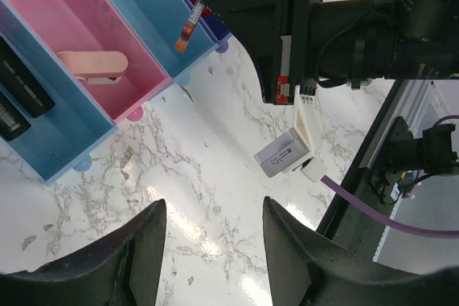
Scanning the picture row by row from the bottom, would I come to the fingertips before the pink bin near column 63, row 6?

yes

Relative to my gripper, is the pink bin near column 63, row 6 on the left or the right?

left

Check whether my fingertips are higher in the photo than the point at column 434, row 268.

yes

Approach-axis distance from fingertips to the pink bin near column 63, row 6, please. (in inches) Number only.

10.1

